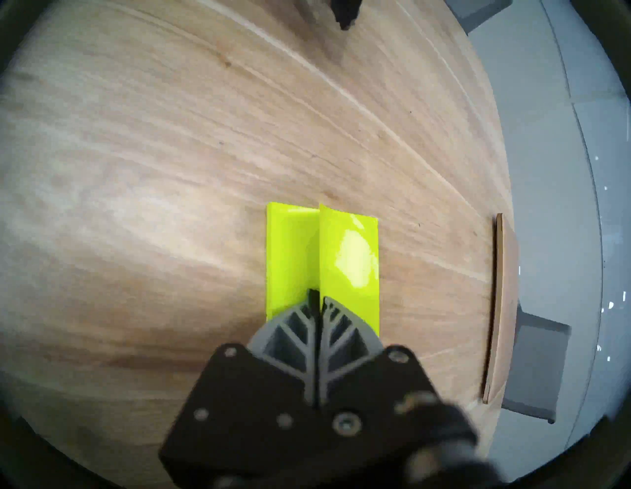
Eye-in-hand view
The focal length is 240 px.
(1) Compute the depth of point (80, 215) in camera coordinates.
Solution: 65 mm
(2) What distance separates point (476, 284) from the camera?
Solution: 286 mm
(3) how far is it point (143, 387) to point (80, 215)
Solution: 62 mm
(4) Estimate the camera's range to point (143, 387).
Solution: 72 mm
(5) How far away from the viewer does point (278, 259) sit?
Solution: 107 mm
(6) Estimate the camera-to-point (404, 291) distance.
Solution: 174 mm
